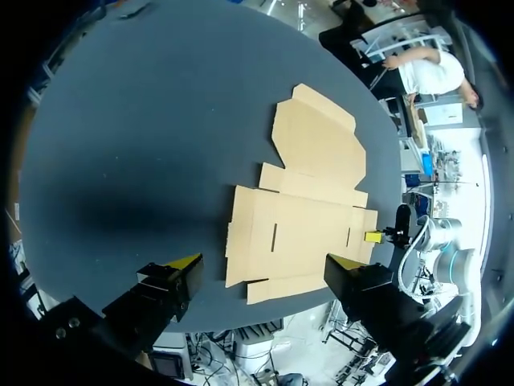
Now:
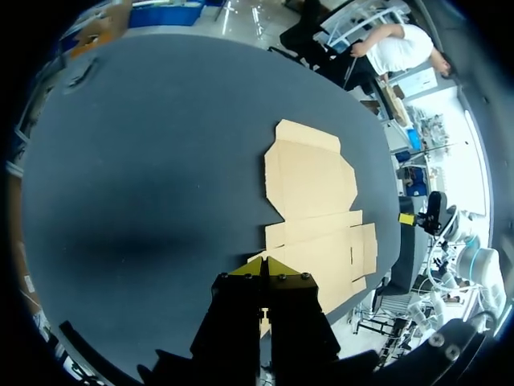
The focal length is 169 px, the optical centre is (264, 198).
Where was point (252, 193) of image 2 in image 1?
[259, 132]
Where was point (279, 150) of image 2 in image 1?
[293, 107]
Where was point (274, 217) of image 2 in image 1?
[275, 160]
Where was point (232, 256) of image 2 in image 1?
[223, 183]
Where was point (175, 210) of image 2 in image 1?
[182, 124]
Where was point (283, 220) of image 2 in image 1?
[284, 167]
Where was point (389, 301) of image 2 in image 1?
hidden
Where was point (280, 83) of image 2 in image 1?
[306, 59]
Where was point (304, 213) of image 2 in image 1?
[307, 170]
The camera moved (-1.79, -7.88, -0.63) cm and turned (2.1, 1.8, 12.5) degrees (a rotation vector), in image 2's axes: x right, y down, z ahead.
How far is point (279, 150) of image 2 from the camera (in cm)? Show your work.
Same point in image 1: (293, 107)
Lens distortion: too large to triangulate
Depth by eye ~ 28.3 cm
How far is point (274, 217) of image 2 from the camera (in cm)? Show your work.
Same point in image 1: (275, 160)
Lens distortion: small
Corrected for the turn = (275, 160) rotated by (-2.1, -1.8, -12.5) degrees = (262, 166)
Parallax in y = 166 - 217 = -51 px
Pixels from centre = 166 - 198 = -32 px
Depth = (focal length * move down - pixels from centre * move ahead) / parallax = (169 * (-7.88) - (-32) * (-0.63)) / (-51) = (-1331.72 - 20.16) / (-51) = -1351.88 / (-51) = 26.5 cm
